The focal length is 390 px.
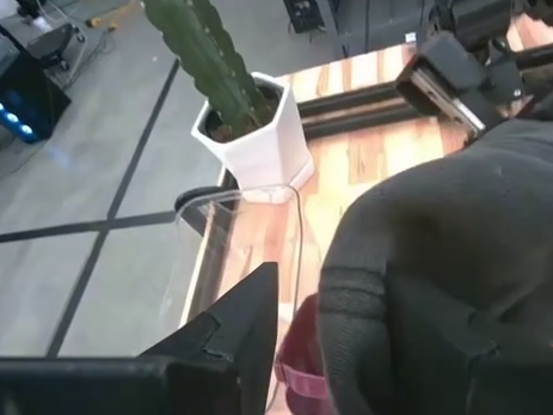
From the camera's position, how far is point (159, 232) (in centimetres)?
194.9

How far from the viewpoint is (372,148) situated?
56.6cm

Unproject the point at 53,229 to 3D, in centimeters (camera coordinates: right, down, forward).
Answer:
(-133.4, 13.0, 236.0)

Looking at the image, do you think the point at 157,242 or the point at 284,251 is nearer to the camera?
the point at 284,251

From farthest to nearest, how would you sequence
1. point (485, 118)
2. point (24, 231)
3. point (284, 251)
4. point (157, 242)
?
1. point (24, 231)
2. point (157, 242)
3. point (284, 251)
4. point (485, 118)

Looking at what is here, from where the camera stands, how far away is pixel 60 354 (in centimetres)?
176.1

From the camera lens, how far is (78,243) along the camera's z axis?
2.178m

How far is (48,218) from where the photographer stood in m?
2.446

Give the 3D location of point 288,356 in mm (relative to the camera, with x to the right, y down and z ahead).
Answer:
(10, 120, 309)

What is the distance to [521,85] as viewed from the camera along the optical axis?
19.29 inches

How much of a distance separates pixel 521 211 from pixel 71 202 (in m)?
2.703

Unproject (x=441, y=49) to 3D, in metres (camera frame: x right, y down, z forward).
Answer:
(0.080, -0.077, 0.185)

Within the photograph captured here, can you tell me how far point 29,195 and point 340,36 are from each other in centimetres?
228.9

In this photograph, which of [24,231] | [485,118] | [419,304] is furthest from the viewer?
[24,231]

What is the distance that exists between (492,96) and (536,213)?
48.7 cm

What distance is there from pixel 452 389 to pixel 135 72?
3.465m

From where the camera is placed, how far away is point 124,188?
229.6 cm

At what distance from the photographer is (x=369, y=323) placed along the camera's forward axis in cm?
9.3

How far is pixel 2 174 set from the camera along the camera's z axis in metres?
3.046

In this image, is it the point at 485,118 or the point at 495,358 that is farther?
the point at 485,118

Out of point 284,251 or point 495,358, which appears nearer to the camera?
point 495,358

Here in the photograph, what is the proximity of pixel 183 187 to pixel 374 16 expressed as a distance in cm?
136.6

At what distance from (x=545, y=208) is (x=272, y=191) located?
0.476 m
